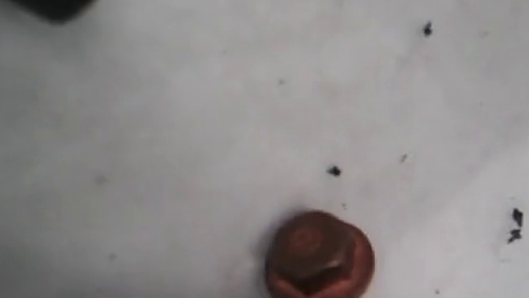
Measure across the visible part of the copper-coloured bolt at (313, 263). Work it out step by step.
True size ≈ 1.9 cm
Edges: (270, 249), (369, 282)
Size in pixels = sqrt((369 - 270)^2 + (282 - 249)^2) = 104 px
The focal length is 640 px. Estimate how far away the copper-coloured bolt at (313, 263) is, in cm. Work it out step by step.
Distance from the camera = focal length * true size / size in pixels = 640 * 1.9 / 104 = 11.7 cm
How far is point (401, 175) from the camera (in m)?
0.13
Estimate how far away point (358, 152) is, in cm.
12.2
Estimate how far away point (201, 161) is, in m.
0.10
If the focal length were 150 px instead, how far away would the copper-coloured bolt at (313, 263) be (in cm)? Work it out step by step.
Distance from the camera = focal length * true size / size in pixels = 150 * 1.9 / 104 = 2.7 cm
